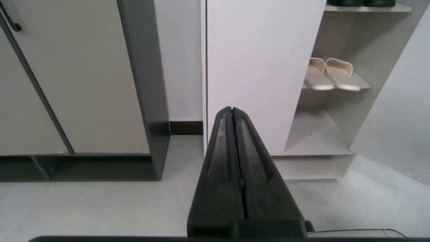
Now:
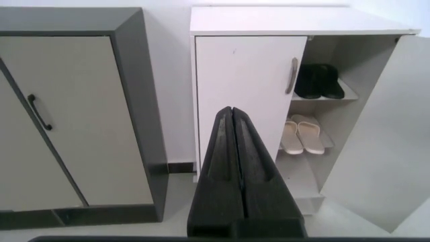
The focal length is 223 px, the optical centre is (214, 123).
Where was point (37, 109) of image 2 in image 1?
out of view
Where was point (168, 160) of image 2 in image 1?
[170, 119]
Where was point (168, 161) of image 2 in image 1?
[170, 120]
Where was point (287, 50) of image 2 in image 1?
out of view
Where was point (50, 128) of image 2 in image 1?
[18, 28]
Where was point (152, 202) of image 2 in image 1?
[148, 151]
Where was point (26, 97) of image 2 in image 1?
out of view
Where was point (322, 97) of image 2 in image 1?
[363, 7]
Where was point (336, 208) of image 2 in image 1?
[366, 175]
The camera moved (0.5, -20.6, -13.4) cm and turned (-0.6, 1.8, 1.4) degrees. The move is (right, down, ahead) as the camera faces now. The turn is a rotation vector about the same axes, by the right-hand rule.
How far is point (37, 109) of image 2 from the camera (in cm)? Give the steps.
Same point in image 1: out of view, so can't triangulate
Depth by eye ≈ 54.6 cm
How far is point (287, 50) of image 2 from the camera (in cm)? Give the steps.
Same point in image 1: out of view, so can't triangulate
Depth by eye ≈ 49.2 cm
